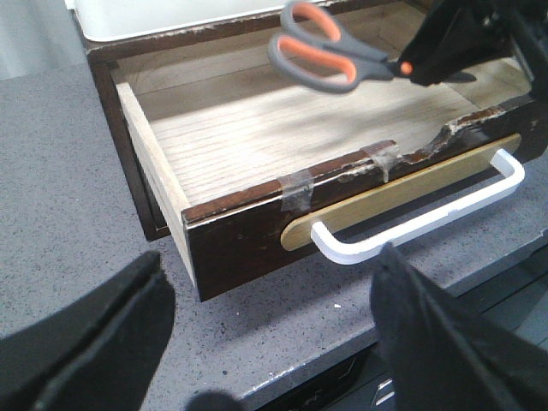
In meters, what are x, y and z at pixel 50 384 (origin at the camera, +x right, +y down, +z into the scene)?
(-0.034, 0.030, 0.065)

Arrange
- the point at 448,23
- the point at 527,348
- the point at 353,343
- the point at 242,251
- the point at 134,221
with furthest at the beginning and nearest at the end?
the point at 134,221 → the point at 353,343 → the point at 448,23 → the point at 242,251 → the point at 527,348

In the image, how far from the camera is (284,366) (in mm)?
342

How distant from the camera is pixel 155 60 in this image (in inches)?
14.65

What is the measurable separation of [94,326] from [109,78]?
0.28m

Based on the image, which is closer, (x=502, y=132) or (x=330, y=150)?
(x=502, y=132)

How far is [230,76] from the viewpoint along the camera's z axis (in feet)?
1.42

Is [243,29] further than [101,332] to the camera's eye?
Yes

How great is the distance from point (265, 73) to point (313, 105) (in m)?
0.07

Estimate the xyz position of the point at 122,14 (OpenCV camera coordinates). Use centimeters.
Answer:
(-10.7, -12.0, 29.6)

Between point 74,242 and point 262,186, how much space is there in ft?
0.95

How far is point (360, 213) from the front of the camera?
0.895 feet

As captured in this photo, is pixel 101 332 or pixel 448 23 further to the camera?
pixel 448 23

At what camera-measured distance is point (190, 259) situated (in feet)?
0.79

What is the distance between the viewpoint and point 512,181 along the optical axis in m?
0.30

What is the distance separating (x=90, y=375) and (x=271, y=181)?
168 mm

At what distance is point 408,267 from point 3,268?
0.44m

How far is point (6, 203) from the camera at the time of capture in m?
0.48

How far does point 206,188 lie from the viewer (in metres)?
0.32

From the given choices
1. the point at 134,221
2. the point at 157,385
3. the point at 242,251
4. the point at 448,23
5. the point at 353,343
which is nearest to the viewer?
the point at 242,251

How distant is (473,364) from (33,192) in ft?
1.73

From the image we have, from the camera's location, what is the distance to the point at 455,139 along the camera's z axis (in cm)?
28.2

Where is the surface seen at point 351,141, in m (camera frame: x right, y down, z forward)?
(0.066, -0.038, 0.359)
